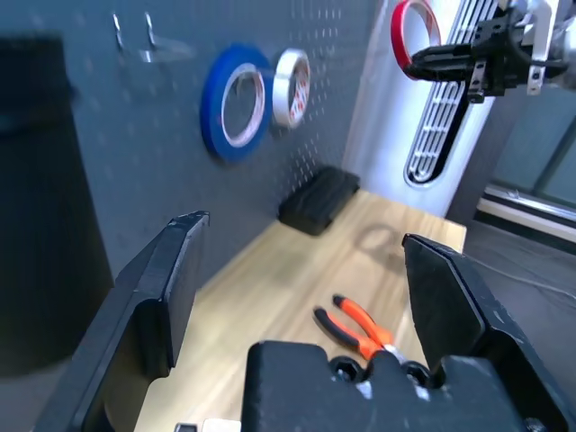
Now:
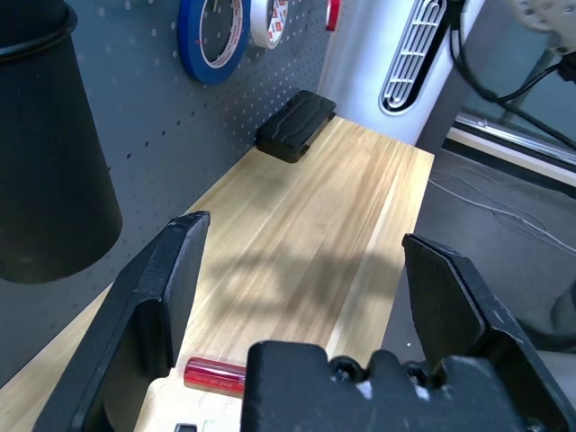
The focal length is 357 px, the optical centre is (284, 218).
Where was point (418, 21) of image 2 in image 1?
[439, 98]
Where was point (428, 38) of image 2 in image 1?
[450, 114]
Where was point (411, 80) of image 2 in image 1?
[436, 154]
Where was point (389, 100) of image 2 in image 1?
[414, 173]
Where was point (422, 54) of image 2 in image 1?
[445, 129]
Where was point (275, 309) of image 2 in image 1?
hidden
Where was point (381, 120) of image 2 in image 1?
[407, 193]
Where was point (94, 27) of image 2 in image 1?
[118, 109]
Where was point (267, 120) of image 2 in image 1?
[291, 194]
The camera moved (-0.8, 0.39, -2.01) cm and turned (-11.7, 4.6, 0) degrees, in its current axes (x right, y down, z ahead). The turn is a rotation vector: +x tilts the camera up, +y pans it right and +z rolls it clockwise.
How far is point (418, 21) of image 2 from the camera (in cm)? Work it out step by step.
Match in image 1: (439, 98)
Lens distortion: small
Without the rotation = (439, 98) rotated by (11.7, -4.6, 0) degrees = (419, 15)
Shift in y = 15 - 21 = -6 px, too small to triangulate
Estimated depth ≈ 87.5 cm
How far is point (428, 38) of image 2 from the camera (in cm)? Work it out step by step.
Match in image 1: (450, 114)
Lens distortion: small
Without the rotation = (450, 114) rotated by (11.7, -4.6, 0) degrees = (429, 34)
Shift in y = 34 - 38 = -4 px, too small to triangulate
Estimated depth ≈ 92.4 cm
